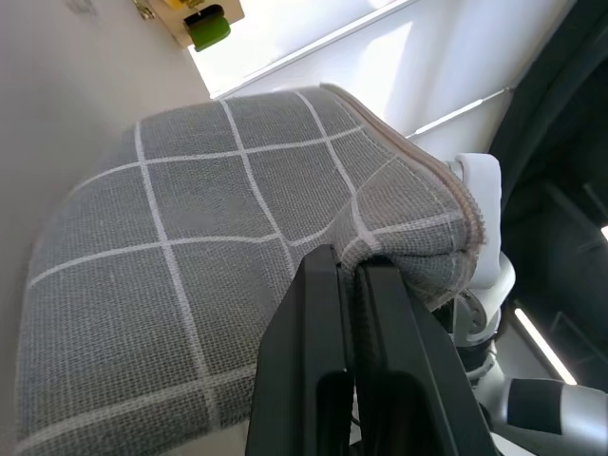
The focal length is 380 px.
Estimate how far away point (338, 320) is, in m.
0.067
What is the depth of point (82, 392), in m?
0.081
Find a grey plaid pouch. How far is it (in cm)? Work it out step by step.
Position in the image: (163, 266)
Endpoints: (18, 372), (410, 143)
Apparent span = √((410 − 18)² + (372 − 143)²) = 454 px
True span ≈ 13.0 cm
Depth = focal length × true span ÷ apparent span = 380 × 13.0 ÷ 454 = 10.9 cm
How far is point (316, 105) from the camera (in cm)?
16.7
